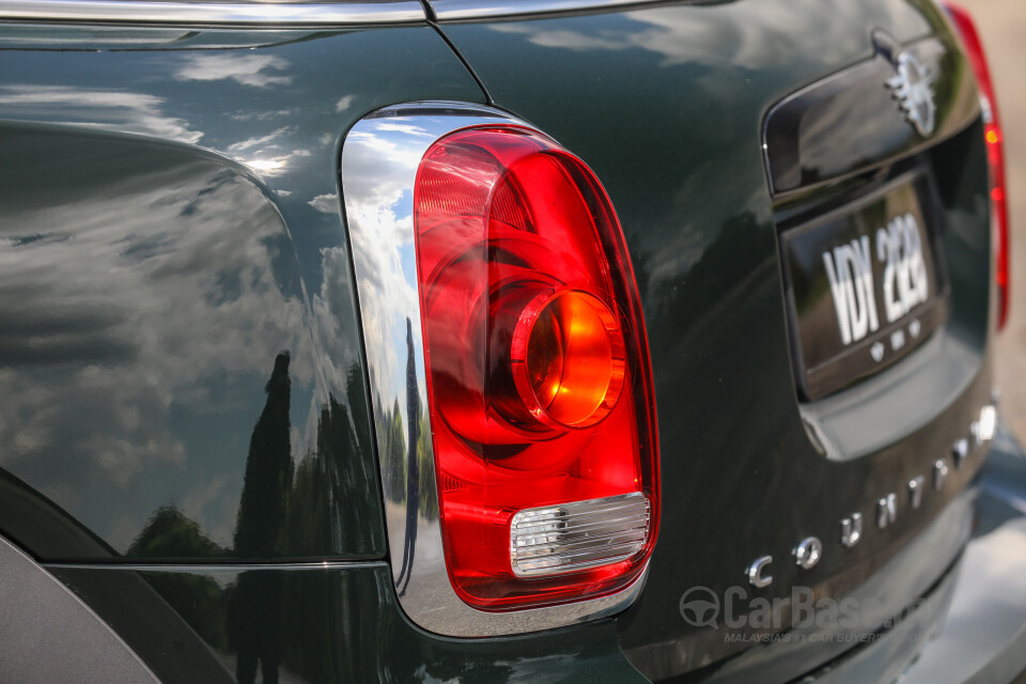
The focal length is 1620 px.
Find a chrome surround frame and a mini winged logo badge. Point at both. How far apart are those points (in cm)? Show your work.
Chrome surround frame: at (401, 345), depth ≈ 107.3 cm
Mini winged logo badge: at (914, 93), depth ≈ 148.6 cm
Difference in the image plane ≈ 50.0 cm
Depth difference = 148.6 − 107.3 = 41.3 cm
Total distance = √(difference in the image plane² + depth difference²) = √(50.0² + 41.3²) = 64.9 cm
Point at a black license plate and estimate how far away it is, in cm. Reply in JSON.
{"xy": [860, 289], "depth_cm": 144.5}
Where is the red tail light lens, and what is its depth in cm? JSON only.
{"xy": [533, 374], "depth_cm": 110.0}
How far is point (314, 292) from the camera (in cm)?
106.9
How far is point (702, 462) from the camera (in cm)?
122.9
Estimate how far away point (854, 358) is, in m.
1.432
